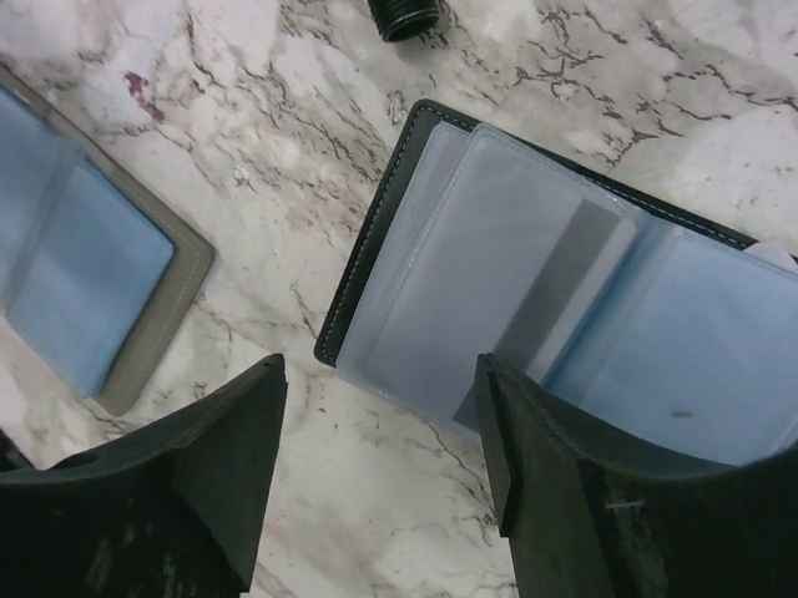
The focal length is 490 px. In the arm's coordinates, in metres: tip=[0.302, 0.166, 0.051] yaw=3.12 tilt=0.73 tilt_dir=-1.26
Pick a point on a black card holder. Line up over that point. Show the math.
Black card holder: at (428, 112)
Spot straight below the gripper: (404, 347)
Error right in the picture ≈ 0.006 m
Error up in the picture ≈ 0.079 m
Picture right, in the arm's axes = (cos(yaw), sin(yaw)) = (cos(3.12), sin(3.12)) = (-1.000, 0.022)
Picture up, in the arm's axes = (-sin(yaw), cos(yaw)) = (-0.022, -1.000)
Move = error right * picture right + error up * picture up = 0.006 * (-1.000, 0.022) + 0.079 * (-0.022, -1.000) = (-0.008, -0.079) m
Target = tip + move = (0.302, 0.166) + (-0.008, -0.079) = (0.294, 0.087) m
Length of the move = sqrt((-0.008)^2 + (-0.079)^2) = 0.079 m
Lined up before moving (within 0.02 m)? 0.079 >= 0.02, so no
